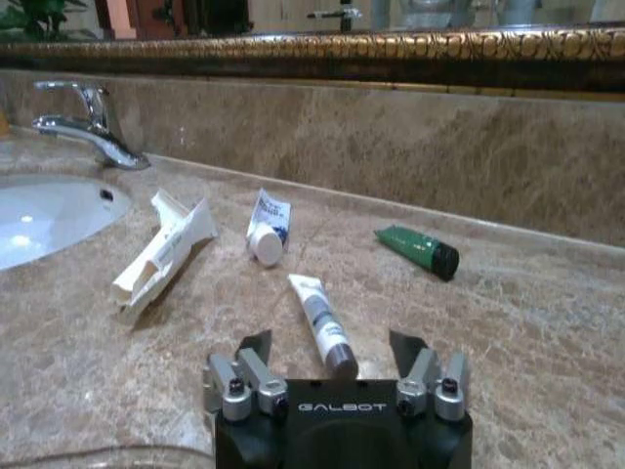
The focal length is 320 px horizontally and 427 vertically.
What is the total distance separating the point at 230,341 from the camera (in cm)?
25.8

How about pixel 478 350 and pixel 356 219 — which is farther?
pixel 356 219

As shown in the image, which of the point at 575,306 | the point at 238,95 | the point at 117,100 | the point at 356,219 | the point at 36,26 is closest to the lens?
the point at 575,306

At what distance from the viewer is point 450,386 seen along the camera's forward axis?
0.128m

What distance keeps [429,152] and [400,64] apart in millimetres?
97

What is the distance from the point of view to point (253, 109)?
21.94 inches

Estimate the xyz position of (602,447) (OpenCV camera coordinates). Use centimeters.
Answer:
(17.3, 9.3, 19.3)

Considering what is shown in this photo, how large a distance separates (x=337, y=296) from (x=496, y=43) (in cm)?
29.2

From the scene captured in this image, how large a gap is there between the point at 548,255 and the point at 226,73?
530 millimetres

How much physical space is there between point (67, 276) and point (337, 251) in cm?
28.9

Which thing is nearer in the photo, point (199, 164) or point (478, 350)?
point (478, 350)

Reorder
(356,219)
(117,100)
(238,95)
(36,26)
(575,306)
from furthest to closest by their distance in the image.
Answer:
(36,26)
(117,100)
(238,95)
(356,219)
(575,306)

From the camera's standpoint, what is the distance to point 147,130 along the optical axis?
27.28 inches

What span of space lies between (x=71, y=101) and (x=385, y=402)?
982mm

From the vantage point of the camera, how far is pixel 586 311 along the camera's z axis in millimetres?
290

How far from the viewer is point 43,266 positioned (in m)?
0.348

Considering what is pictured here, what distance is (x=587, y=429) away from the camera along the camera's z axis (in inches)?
7.93

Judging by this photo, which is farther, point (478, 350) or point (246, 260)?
point (246, 260)

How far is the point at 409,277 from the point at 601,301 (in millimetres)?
176

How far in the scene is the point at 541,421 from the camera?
0.205 metres

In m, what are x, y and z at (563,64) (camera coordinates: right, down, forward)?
(0.273, -0.147, 0.349)

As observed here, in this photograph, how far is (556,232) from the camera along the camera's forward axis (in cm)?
39.3

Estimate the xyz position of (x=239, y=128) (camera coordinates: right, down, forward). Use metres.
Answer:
(-0.139, -0.156, 0.580)
